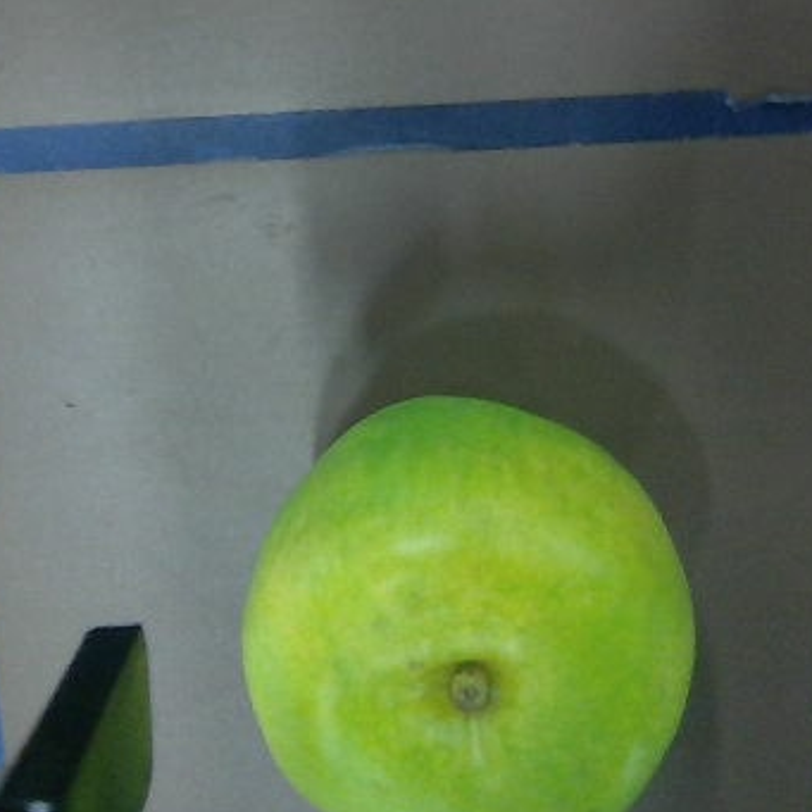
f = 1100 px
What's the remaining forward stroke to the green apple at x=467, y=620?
The forward distance from the fingertips along the gripper's axis to the green apple at x=467, y=620 is 2.0 centimeters.
